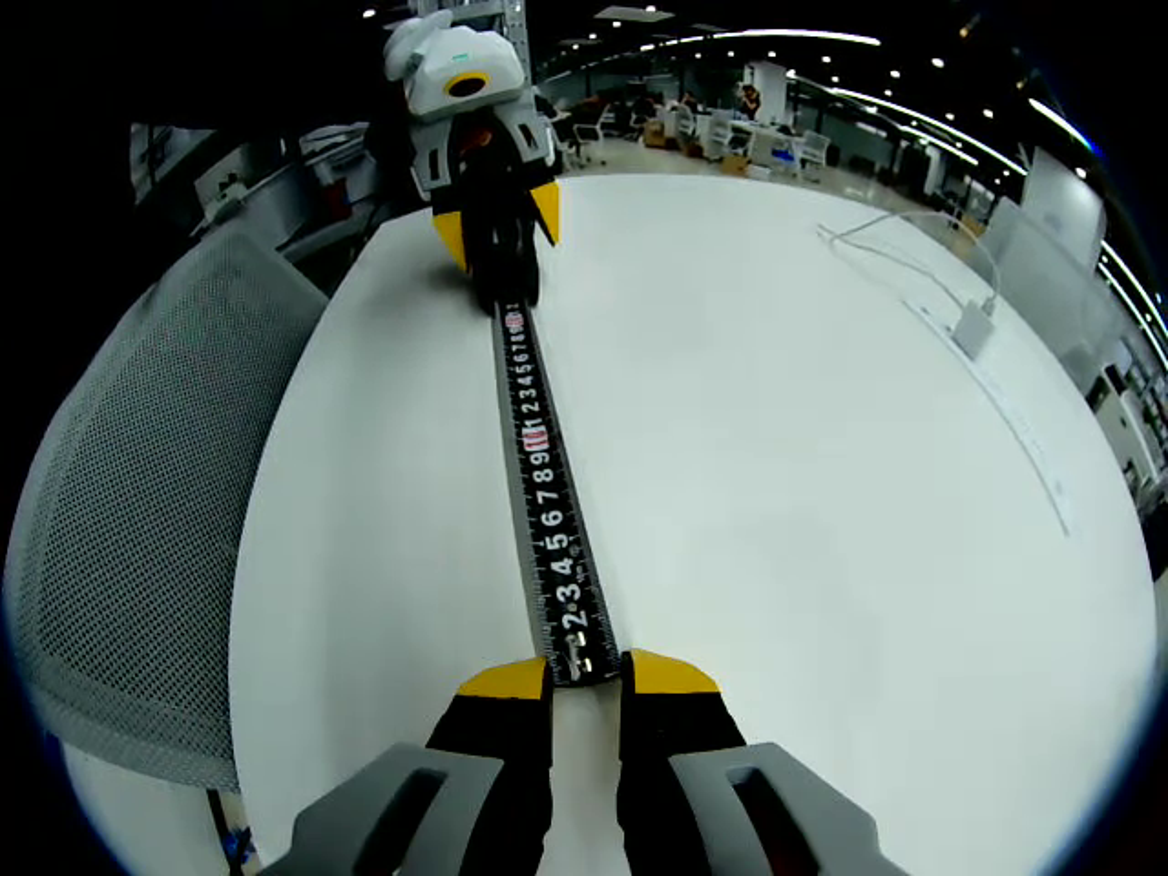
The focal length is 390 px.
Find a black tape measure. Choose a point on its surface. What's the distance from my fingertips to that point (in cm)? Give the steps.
Where the fingertips would meet: pixel (601, 641), depth ≈ 12.5 cm
Black tape measure: pixel (566, 597), depth ≈ 12.9 cm
Ahead = object depth - fingertip depth = 12.9 - 12.5 = 0.4 cm
Right of the fingertips ≈ -1.2 cm
Down from the fingertips ≈ -1.6 cm
Distance = √(ahead² + right² + down²) = √(0.4² + (-1.2)² + (-1.6)²) = 2.0 cm
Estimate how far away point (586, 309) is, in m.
0.230
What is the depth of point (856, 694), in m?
0.101
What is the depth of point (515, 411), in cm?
18.0
